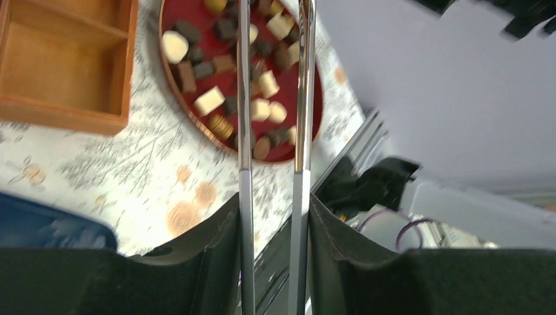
Q: If the camera wanted to lean toward the round red plate at pixel <176, 12>, which way would it lean, left or right? Return JSON.
A: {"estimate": "left"}
Q: Compared with the right side of the image, does the left side show more or less of the round red plate at pixel <176, 12>? Return JSON.
A: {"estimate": "more"}
